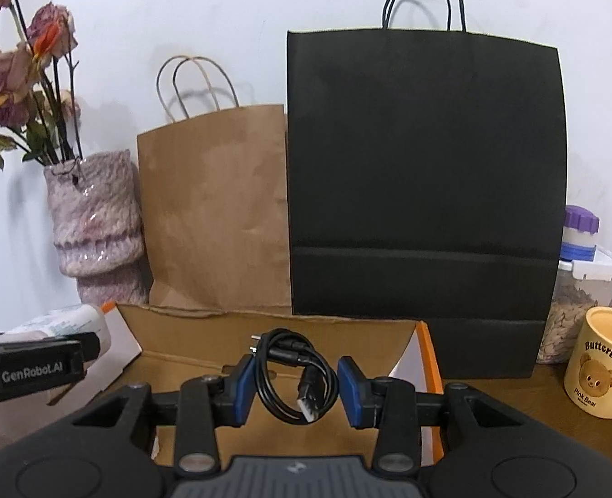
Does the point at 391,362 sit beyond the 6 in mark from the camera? Yes
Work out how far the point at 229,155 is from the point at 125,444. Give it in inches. About 13 in.
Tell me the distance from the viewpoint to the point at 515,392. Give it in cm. 26 cm or so.
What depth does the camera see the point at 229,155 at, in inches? 14 in or so.
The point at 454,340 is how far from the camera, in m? The depth is 0.29 m.
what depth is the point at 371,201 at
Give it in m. Close to 0.28 m.
